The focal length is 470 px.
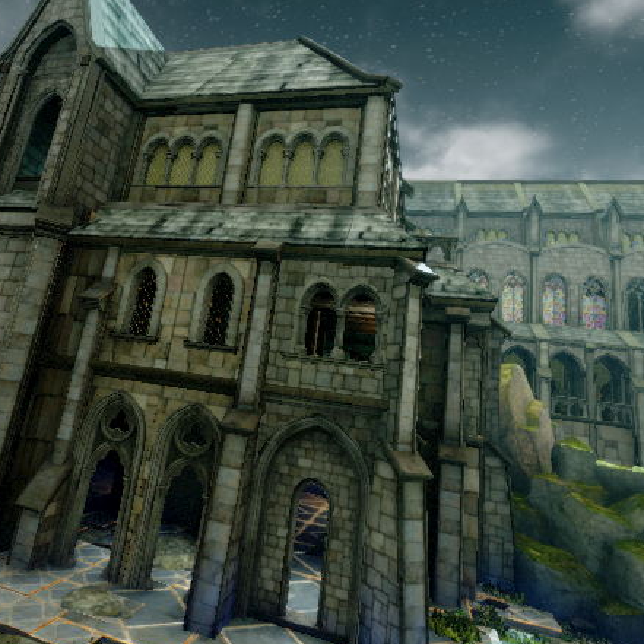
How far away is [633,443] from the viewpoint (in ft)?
116

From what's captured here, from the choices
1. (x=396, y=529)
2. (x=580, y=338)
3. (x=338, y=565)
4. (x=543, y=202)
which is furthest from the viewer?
(x=543, y=202)

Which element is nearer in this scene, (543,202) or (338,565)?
(338,565)

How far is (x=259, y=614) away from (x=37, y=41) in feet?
59.3

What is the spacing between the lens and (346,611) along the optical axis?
35.0ft

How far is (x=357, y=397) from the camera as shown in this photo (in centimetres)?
1081

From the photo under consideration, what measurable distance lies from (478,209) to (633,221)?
13.0 m

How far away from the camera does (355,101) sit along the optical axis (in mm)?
13682

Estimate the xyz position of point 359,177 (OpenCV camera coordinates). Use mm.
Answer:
(1069, -4204, 13163)

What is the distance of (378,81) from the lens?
13.4 metres

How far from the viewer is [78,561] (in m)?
12.2

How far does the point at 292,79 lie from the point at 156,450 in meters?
12.6

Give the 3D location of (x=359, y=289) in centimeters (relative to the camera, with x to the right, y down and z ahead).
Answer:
(89, -84, 1152)

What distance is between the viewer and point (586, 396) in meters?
36.7

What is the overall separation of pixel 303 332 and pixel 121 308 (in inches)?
206

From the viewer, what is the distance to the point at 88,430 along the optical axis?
480 inches

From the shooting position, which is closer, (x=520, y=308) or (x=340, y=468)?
(x=340, y=468)

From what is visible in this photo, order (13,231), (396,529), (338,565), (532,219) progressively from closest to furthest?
1. (396,529)
2. (338,565)
3. (13,231)
4. (532,219)

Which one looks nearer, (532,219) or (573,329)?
(573,329)

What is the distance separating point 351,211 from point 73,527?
10.9 metres

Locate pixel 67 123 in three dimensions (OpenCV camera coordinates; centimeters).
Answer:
(-774, -605, 1298)

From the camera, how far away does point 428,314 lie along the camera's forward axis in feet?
52.0

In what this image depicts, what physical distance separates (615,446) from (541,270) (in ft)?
46.6
